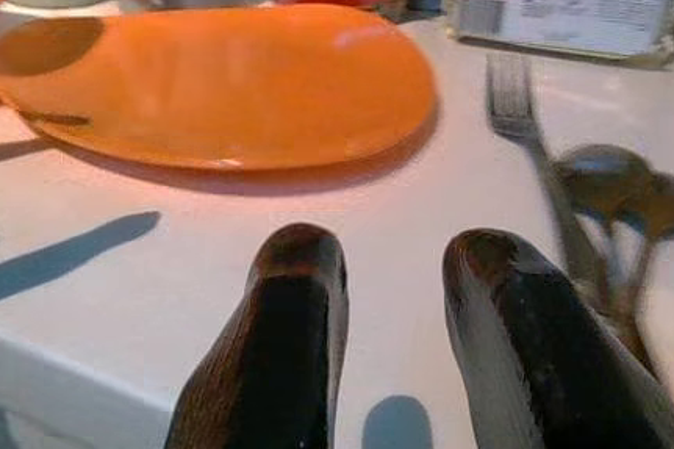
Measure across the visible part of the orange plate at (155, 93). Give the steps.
Actual size: about 21.0 cm
Endpoints: (3, 101), (433, 80)
Size in the image = sqrt((433 - 3)^2 + (101 - 80)^2) = 431 px
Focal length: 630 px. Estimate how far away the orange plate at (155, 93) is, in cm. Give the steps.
Depth = focal length * actual size / size in the image = 630 * 21.0 / 431 = 30.7 cm
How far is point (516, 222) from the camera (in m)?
0.245
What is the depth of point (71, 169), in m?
0.265
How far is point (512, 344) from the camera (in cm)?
7.0
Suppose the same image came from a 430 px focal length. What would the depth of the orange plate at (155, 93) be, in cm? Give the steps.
Depth = focal length * actual size / size in the image = 430 * 21.0 / 431 = 21.0 cm
